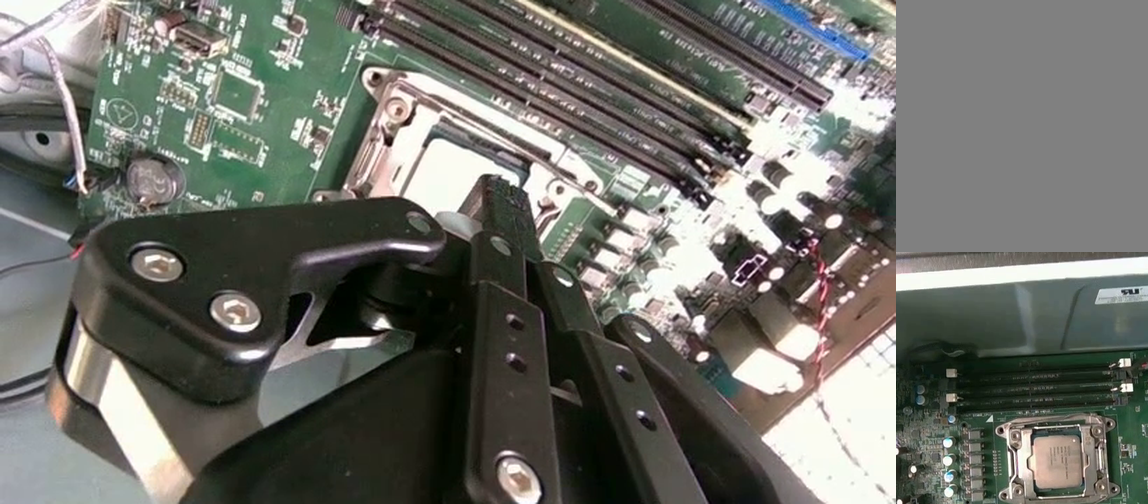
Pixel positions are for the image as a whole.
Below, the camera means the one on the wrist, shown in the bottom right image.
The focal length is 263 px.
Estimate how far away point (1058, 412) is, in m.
0.228
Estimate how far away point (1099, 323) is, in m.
0.163
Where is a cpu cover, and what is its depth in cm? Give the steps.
Location: (1015, 461)
Edge pixels: (1008, 463), (1107, 458)
Size in pixels = sqrt((1107 - 1008)^2 + (463 - 458)^2) = 99 px
Actual size ≈ 8.3 cm
Depth = focal length * actual size / size in pixels = 263 * 8.3 / 99 = 22.0 cm
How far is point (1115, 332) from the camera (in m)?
0.184
